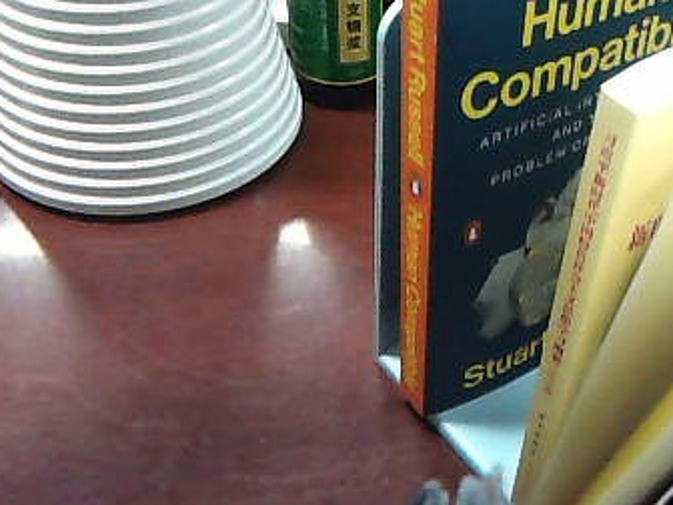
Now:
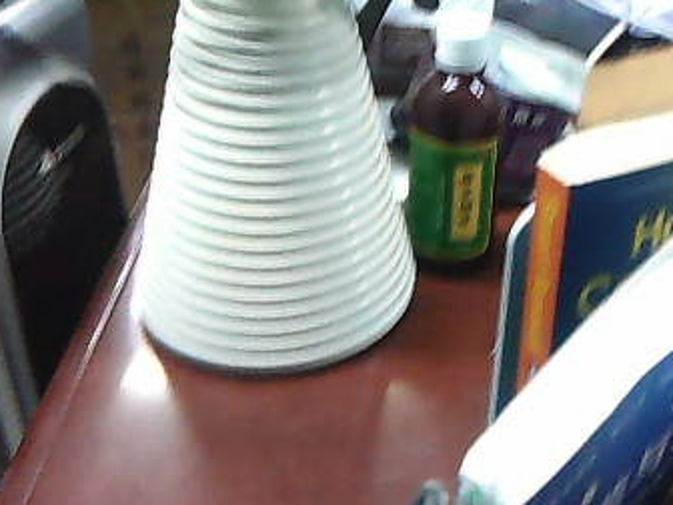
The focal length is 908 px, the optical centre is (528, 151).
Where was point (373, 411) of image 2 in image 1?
[260, 250]
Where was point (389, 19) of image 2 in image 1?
out of view
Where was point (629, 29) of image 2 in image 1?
out of view
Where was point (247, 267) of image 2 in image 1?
[96, 96]
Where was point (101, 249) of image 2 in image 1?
out of view
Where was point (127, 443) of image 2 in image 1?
out of view
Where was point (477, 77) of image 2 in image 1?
out of view
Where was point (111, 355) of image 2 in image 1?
out of view
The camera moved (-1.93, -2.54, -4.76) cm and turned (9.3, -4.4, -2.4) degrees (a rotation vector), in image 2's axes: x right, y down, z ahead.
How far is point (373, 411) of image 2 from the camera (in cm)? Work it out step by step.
In image 1: (260, 250)
Lens distortion: small
Corrected for the turn = (260, 250) rotated by (-9.3, 4.4, 2.4) degrees = (320, 389)
Shift in x = 320 - 373 = -53 px
Pixels from centre = 320 - 528 = -208 px
Depth = (focal length · move right - pixels from centre · move ahead) / shift = (908 · (-1.93) - (-208) · (-4.76)) / (-53) = (-1752.44 - 990.08) / (-53) = -2742.52 / (-53) = 51.7 cm
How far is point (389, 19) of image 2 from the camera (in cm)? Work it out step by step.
In image 1: out of view, so can't triangulate
Depth by eye ≈ 81.8 cm
